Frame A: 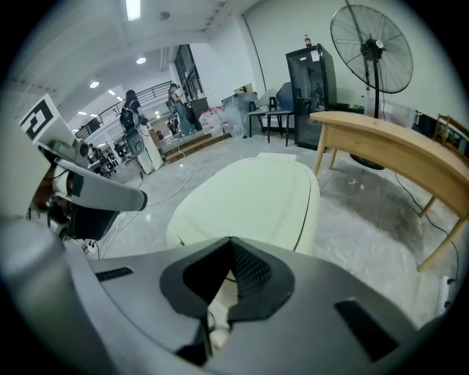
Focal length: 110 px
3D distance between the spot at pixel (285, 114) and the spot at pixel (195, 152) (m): 1.62
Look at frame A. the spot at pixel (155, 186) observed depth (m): 1.31
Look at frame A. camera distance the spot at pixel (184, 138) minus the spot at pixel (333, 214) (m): 2.13
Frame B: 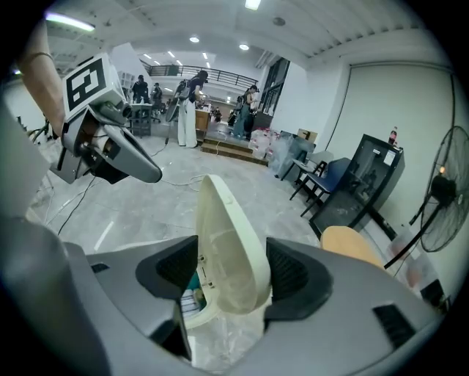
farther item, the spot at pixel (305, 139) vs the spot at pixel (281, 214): spot at pixel (305, 139)
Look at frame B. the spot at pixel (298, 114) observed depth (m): 2.11
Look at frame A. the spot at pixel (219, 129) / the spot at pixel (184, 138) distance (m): 1.02
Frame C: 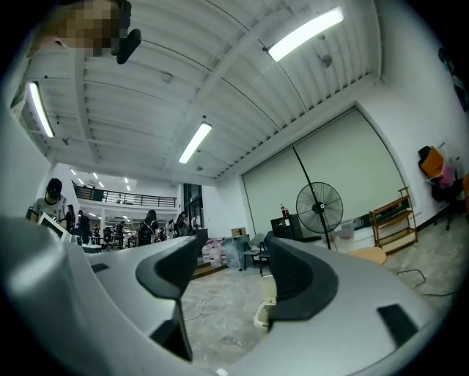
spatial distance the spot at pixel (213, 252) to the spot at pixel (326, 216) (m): 2.64
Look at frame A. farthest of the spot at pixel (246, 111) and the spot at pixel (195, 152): spot at pixel (195, 152)
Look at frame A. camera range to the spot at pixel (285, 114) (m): 1.08
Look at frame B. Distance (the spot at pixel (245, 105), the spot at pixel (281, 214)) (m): 2.92
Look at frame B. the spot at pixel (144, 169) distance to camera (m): 0.13
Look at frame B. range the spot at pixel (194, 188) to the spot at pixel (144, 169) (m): 1.03
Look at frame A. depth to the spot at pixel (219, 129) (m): 2.27
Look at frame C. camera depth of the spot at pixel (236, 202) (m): 3.34
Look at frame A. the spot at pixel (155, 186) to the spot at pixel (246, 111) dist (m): 1.91
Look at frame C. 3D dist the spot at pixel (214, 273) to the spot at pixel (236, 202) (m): 2.01
